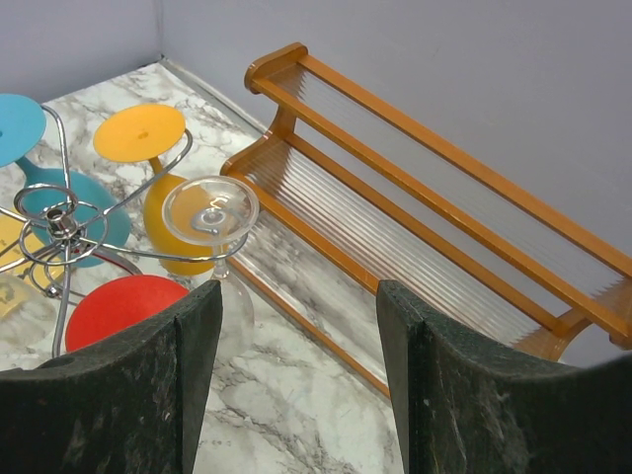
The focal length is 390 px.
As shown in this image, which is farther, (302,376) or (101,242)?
(302,376)

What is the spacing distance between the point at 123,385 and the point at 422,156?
1.511 ft

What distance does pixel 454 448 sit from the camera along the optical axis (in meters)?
0.073

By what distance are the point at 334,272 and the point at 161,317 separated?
57.9 centimetres

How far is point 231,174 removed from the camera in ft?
1.795

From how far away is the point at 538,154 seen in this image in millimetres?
511

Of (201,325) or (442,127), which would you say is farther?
(442,127)

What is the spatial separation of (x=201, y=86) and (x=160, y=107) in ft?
2.047

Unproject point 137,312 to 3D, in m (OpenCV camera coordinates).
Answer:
(-0.110, 0.045, 0.237)

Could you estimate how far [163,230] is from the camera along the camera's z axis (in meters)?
0.381

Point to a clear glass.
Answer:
(209,209)

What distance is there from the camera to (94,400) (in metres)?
0.061

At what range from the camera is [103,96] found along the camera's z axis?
0.818m

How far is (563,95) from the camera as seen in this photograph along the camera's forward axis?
1.497ft

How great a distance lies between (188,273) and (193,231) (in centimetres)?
18.0

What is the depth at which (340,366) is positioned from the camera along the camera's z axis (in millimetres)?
585

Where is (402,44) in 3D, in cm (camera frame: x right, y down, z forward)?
(12.1, -27.7, 55.1)

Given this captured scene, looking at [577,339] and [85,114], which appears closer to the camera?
[577,339]
